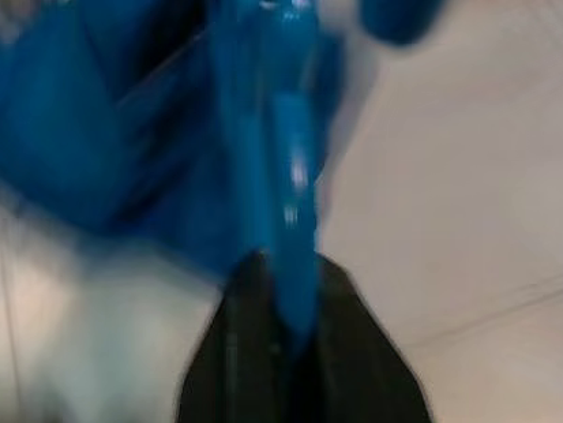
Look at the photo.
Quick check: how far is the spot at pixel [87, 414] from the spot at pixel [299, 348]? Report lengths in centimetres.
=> about 87.4 centimetres
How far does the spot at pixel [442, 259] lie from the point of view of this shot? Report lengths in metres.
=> about 0.877 metres
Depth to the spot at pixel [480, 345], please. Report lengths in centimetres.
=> about 84.2 centimetres
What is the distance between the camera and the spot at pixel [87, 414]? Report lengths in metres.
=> about 0.843 metres
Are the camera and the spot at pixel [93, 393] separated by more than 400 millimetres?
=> yes
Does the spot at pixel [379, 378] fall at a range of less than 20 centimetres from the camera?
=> yes
